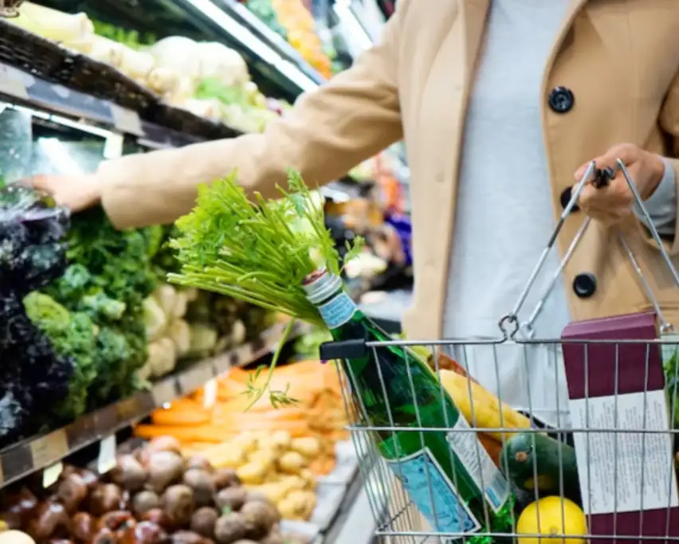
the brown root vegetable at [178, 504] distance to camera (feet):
7
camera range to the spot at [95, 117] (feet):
7
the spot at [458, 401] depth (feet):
5
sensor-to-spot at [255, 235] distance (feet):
5
